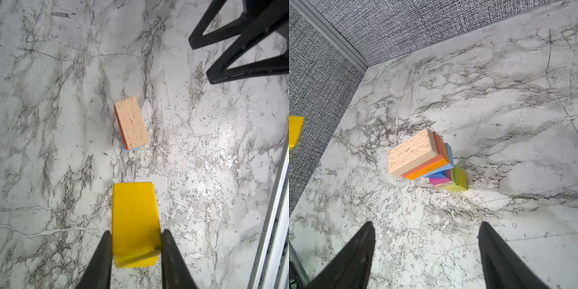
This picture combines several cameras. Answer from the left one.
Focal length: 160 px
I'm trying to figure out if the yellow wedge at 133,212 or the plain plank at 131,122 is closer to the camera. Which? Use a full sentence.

Between the plain plank at 131,122 and the yellow wedge at 133,212, the nearer to the camera turns out to be the yellow wedge.

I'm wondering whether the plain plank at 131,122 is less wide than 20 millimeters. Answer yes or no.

no

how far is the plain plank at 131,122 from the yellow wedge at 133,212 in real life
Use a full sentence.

The estimated distance from the plain plank at 131,122 to the yellow wedge at 133,212 is 12.3 centimeters.

